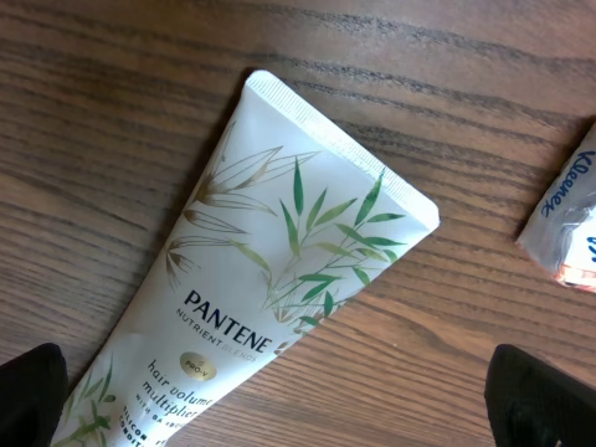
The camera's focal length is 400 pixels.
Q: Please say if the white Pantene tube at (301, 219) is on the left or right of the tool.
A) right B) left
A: A)
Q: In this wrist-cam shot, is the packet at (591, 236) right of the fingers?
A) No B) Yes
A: B)
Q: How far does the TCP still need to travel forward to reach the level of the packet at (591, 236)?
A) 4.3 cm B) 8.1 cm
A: A)
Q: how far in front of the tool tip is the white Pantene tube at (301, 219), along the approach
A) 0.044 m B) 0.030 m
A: A)
